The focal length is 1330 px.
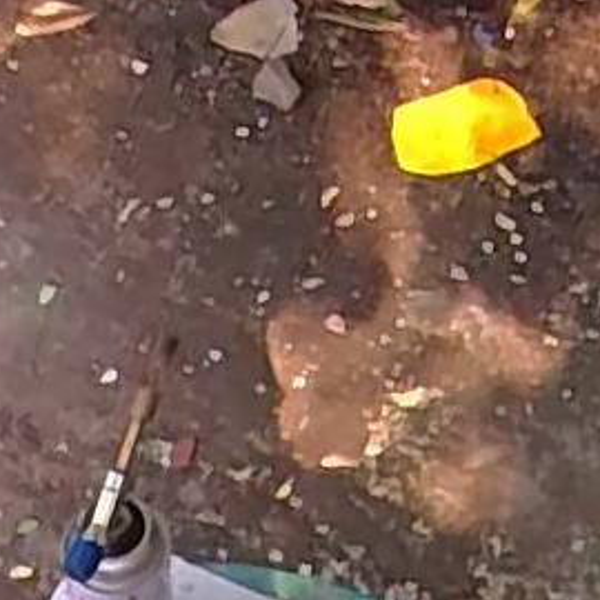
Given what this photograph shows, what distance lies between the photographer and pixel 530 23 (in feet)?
6.443

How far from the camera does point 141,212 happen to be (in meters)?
1.694

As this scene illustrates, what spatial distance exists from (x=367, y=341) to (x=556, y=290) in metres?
0.256

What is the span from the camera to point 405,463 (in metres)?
1.501

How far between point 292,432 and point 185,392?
13.4cm

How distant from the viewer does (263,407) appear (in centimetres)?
154.1

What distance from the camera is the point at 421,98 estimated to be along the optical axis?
181.4cm

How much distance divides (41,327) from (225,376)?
23.2 cm

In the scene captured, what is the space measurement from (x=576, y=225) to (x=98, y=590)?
1.063 metres

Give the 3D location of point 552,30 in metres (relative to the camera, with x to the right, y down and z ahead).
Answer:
(0.366, -0.392, 1.931)

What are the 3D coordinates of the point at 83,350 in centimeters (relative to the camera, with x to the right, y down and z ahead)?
(-25.8, 5.9, 158.1)

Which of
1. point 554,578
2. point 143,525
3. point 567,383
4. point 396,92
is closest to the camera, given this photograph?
point 143,525

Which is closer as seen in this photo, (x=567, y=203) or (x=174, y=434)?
(x=174, y=434)

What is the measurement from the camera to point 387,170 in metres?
1.767

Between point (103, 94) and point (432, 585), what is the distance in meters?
0.861

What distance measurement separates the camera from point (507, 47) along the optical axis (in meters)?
1.877

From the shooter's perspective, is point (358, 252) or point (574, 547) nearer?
point (574, 547)

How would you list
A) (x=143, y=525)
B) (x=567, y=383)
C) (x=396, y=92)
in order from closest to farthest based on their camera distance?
(x=143, y=525) → (x=567, y=383) → (x=396, y=92)

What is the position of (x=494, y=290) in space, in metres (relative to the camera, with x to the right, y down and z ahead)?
(0.241, -0.013, 1.660)

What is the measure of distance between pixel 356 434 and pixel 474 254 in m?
0.307

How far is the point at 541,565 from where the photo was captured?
4.712ft

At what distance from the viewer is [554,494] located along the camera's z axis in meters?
1.490

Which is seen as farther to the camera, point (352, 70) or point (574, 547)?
point (352, 70)
